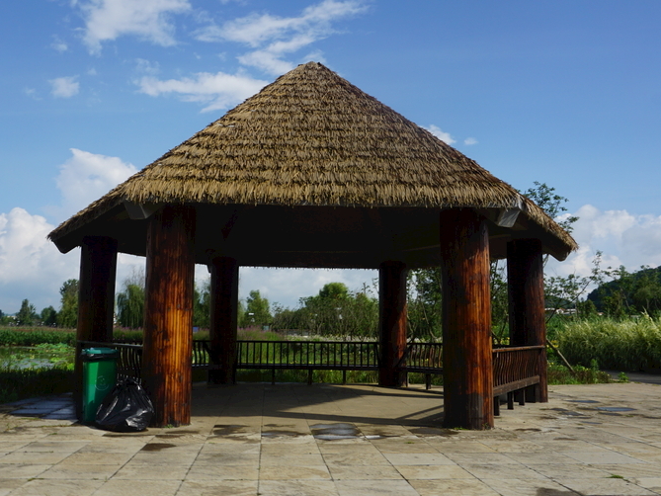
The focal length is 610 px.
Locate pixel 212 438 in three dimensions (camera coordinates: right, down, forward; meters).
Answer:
(-1.40, 2.25, 7.27)

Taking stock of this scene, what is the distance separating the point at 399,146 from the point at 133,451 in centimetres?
508

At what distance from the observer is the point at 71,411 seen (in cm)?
927

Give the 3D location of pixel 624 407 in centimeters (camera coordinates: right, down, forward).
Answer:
(514, 278, 1098)

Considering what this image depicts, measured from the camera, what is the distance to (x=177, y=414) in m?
7.97

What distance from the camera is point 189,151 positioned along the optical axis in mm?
8103

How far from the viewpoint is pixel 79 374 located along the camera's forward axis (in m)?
10.4

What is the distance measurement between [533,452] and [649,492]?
174 centimetres

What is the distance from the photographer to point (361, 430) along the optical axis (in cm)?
804

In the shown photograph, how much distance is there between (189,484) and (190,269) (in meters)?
3.42

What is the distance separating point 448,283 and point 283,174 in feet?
8.64

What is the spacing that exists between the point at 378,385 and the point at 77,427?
726 centimetres

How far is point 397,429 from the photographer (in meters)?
8.15

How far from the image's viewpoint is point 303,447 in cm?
686

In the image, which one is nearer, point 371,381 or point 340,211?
point 340,211

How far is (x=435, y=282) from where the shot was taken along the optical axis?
1941 cm

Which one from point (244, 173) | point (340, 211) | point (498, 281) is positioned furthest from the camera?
point (498, 281)

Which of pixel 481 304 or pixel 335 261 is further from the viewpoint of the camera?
pixel 335 261

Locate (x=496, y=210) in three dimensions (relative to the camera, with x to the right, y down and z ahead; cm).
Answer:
(214, -49, 798)

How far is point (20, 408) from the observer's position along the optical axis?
31.3ft

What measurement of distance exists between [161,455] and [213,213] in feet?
13.4

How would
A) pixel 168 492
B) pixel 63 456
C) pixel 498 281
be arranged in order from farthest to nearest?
pixel 498 281 > pixel 63 456 > pixel 168 492

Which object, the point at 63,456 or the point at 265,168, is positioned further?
the point at 265,168
